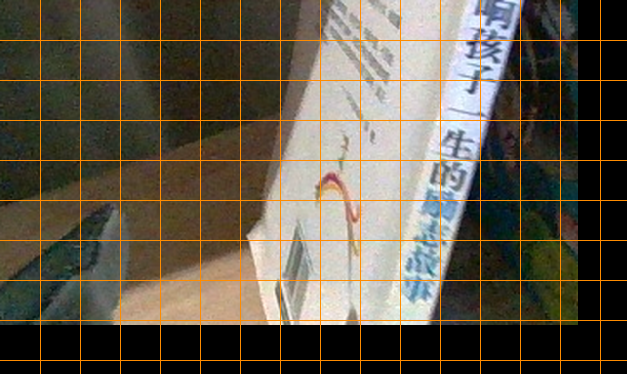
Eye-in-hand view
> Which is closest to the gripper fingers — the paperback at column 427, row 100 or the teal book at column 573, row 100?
paperback
